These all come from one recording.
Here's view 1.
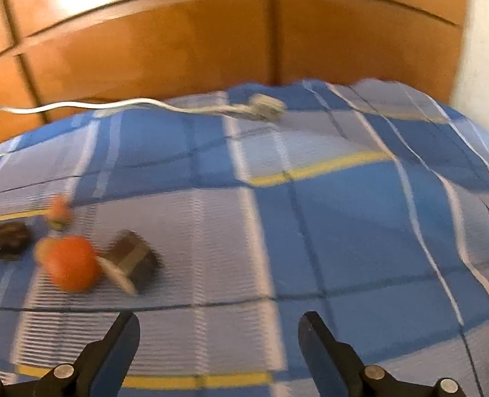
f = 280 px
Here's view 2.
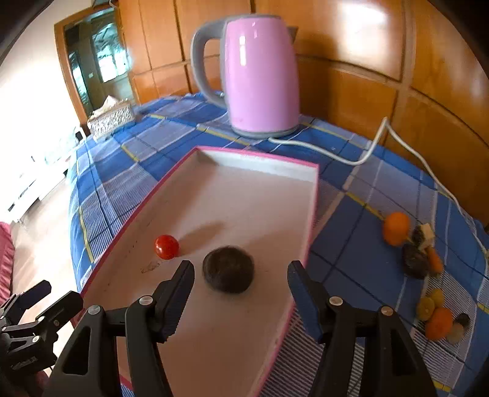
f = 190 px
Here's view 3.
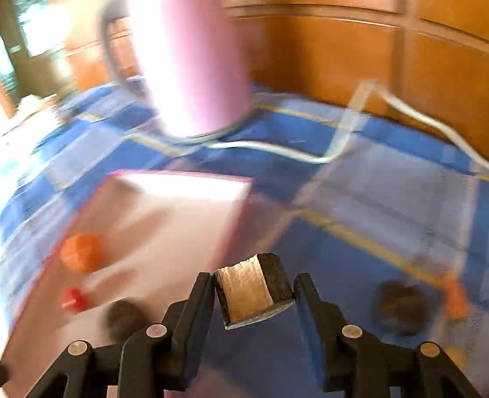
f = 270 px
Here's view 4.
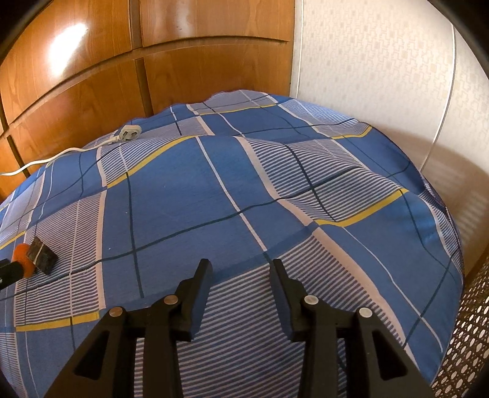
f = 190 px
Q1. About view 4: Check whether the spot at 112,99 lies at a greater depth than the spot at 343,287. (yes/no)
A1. yes

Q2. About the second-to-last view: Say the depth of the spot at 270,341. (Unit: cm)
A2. 17.7

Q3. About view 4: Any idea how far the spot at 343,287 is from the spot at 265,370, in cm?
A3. 7.1

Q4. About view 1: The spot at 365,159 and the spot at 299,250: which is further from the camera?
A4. spot at 365,159

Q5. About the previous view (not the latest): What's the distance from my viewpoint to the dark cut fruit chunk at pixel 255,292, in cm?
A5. 10.7

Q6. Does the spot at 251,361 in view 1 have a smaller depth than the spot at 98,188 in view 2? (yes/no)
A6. yes

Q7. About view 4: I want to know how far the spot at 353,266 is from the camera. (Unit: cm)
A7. 10.3

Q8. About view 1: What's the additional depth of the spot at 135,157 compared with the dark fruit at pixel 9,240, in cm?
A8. 10.4

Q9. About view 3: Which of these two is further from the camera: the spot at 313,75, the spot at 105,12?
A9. spot at 313,75

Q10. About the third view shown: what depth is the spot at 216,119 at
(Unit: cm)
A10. 34.8

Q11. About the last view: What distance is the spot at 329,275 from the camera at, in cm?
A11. 11.0

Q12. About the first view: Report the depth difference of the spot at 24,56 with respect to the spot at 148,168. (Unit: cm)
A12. 4.4

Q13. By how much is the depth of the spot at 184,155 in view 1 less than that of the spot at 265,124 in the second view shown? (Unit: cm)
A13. 4.5

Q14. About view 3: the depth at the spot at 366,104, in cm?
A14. 36.2

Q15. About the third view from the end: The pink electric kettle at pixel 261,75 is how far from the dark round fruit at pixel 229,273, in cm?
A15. 29.3

